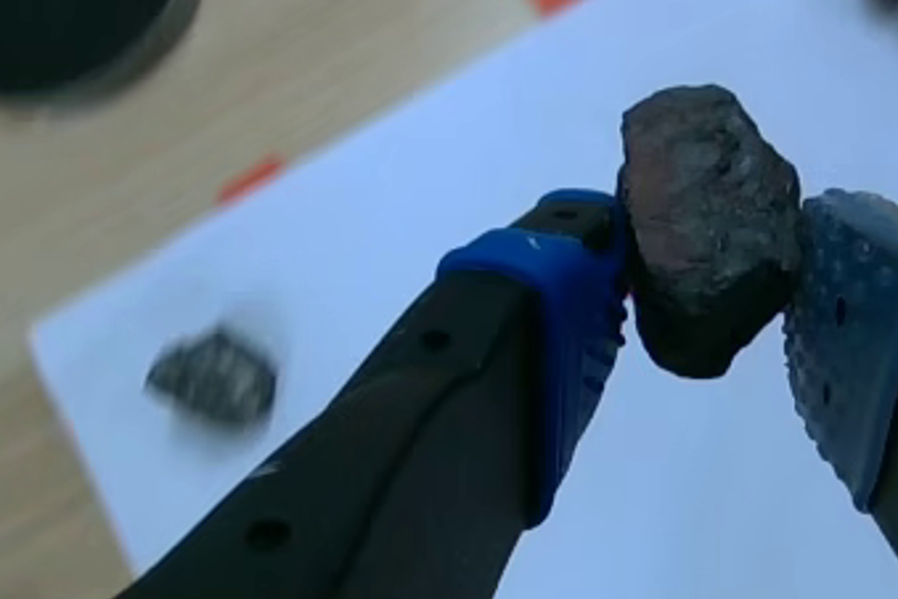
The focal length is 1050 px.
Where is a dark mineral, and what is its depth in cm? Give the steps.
Location: (708, 194)
Opposite edges: (695, 87), (731, 358)
Apparent size = sqrt((731 - 695)^2 + (358 - 87)^2) = 273 px
Real size: about 3.6 cm
Distance from the camera = focal length * real size / apparent size = 1050 * 3.6 / 273 = 13.8 cm
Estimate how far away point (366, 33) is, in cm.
28.2
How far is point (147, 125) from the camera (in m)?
0.278
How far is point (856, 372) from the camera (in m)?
0.126
